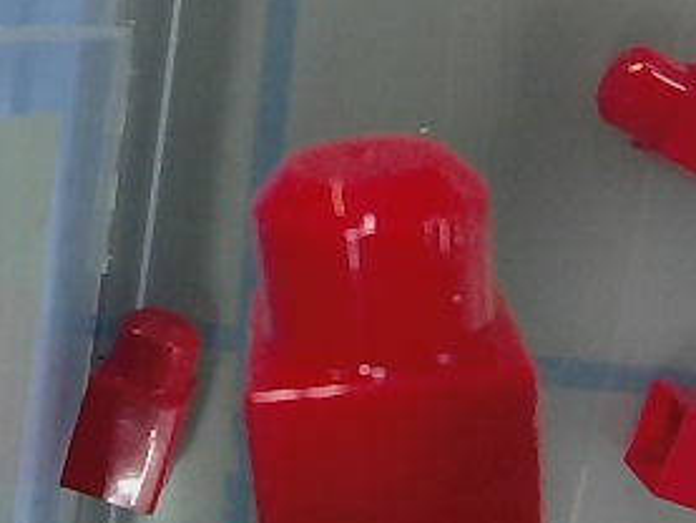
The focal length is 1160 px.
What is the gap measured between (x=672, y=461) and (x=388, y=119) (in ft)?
0.45

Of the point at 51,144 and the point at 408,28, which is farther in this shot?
the point at 408,28

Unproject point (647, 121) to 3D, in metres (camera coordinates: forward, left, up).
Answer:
(0.351, -0.090, 0.042)

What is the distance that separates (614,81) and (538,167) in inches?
1.55

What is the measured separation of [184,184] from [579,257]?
13.1 cm

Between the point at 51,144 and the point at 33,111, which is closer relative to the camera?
the point at 33,111

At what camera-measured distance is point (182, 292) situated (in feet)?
1.25

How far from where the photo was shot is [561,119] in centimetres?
37.7

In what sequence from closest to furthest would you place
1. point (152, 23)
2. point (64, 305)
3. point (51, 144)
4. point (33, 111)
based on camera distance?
1. point (33, 111)
2. point (51, 144)
3. point (64, 305)
4. point (152, 23)

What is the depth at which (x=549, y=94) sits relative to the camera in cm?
37.6

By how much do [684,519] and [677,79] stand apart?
153mm

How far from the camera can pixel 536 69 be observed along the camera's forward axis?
1.227ft

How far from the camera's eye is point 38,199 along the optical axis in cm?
28.7

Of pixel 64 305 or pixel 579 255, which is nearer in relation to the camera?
pixel 64 305

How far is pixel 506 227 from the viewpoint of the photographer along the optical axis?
383mm

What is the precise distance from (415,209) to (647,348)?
0.29 meters

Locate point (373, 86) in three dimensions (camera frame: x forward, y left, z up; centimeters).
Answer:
(37.2, -0.8, 5.6)

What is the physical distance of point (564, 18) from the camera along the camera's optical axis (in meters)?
0.37

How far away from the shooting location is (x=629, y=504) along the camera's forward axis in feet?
1.32

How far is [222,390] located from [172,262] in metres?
0.05

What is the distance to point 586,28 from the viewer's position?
0.37 metres

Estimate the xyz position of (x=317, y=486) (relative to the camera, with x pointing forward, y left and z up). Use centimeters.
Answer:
(12.5, 0.3, -2.4)

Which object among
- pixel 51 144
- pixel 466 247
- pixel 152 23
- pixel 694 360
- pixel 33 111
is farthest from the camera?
pixel 694 360
